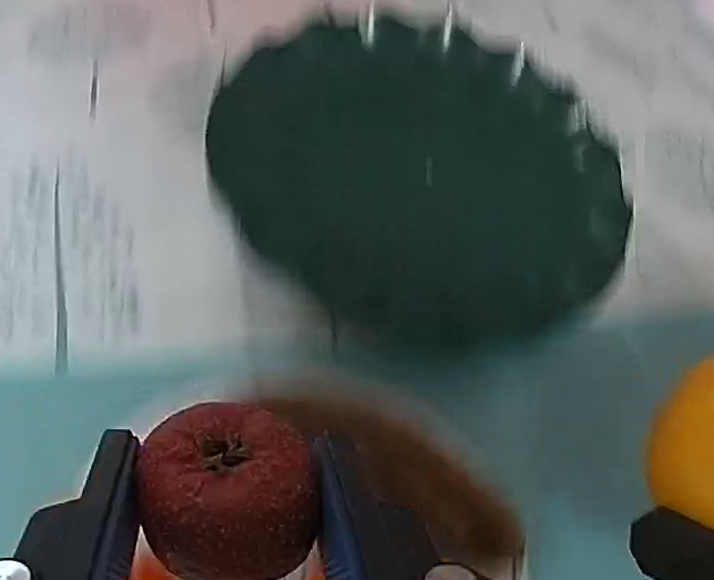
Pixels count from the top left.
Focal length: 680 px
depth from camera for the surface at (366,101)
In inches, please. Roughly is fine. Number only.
16
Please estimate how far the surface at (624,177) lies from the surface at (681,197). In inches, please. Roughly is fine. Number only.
2
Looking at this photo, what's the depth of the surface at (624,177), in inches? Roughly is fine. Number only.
17
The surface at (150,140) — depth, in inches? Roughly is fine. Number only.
14
